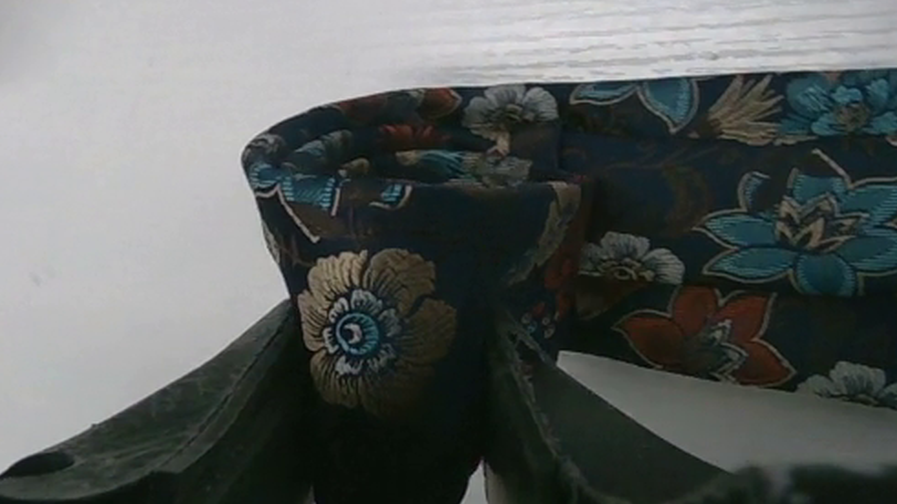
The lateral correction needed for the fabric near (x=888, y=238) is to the right.
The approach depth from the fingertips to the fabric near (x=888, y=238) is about 0.016 m.
